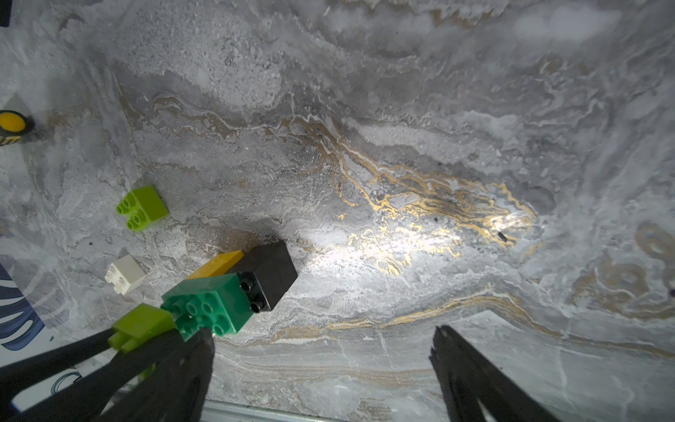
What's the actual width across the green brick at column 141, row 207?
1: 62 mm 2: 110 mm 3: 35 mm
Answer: 3
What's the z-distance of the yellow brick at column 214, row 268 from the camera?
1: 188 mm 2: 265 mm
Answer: 1
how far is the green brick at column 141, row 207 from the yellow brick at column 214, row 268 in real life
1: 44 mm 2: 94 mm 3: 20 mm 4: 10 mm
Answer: 2
